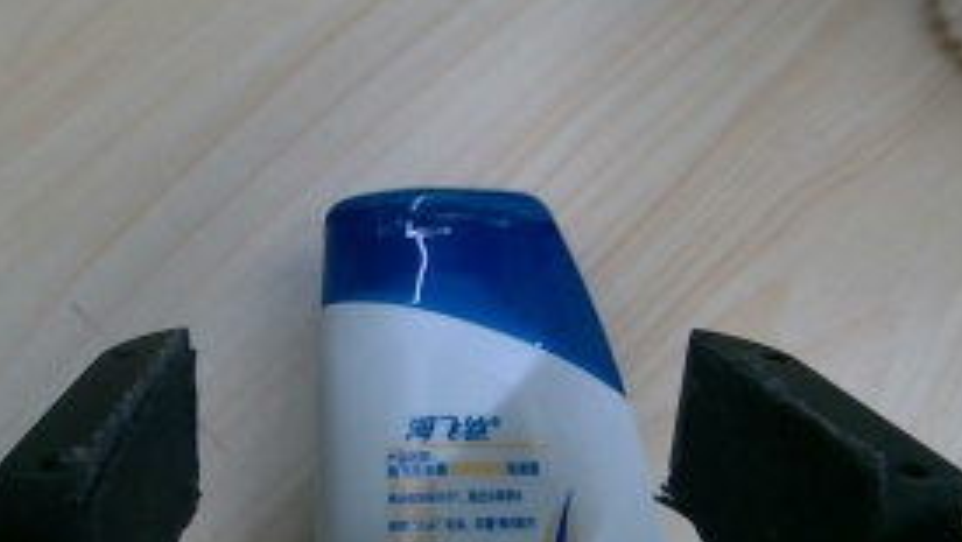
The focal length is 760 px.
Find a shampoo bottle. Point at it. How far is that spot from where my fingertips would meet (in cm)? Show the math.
Where the fingertips would meet: pixel (435, 379), depth ≈ 11.4 cm
Shampoo bottle: pixel (505, 501), depth ≈ 11.4 cm
Ahead = object depth - fingertip depth = 11.4 - 11.4 = 0.0 cm
Right of the fingertips ≈ 1.1 cm
Down from the fingertips ≈ 1.9 cm
Distance = sqrt(ahead^2 + right^2 + down^2) = sqrt(0.0^2 + 1.1^2 + 1.9^2) = 2.2 cm
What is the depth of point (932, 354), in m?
0.161
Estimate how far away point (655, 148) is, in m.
0.173
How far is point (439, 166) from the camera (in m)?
0.170
